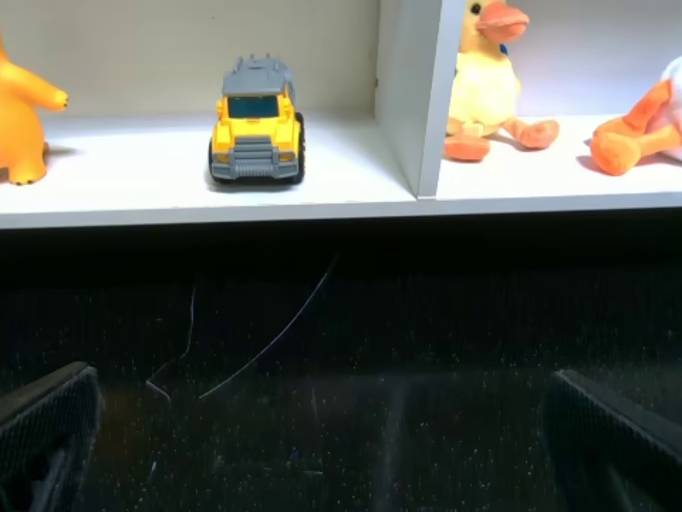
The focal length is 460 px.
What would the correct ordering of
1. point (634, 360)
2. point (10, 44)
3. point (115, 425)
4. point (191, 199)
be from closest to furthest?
point (115, 425)
point (191, 199)
point (634, 360)
point (10, 44)

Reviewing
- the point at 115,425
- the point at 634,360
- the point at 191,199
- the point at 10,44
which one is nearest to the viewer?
the point at 115,425

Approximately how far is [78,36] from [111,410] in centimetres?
33.8

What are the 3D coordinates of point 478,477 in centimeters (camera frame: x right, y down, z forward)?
(7.2, 11.7, 25.1)

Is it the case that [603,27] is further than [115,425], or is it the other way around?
[603,27]

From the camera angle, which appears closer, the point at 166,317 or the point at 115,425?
the point at 115,425

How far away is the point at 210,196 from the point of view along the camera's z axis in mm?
300

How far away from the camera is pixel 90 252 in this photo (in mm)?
406

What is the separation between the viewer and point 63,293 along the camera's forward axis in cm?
35.8

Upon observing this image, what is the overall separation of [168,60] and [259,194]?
213 millimetres

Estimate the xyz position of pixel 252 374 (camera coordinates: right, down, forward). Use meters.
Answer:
(-0.059, 0.078, 0.299)

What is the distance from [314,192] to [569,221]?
0.307 m

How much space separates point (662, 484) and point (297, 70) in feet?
1.423

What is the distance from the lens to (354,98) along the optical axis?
0.461 metres

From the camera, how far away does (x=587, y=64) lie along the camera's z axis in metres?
0.442

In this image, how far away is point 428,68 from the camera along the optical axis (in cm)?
27.6

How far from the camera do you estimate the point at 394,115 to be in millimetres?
361

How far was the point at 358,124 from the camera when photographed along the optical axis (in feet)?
1.385

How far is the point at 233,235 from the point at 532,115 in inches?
12.23

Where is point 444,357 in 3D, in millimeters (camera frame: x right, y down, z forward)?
(69, 69, 322)

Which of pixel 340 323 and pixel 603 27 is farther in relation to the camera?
pixel 603 27

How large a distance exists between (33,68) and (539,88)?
47.7 cm

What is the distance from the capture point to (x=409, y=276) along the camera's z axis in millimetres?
400
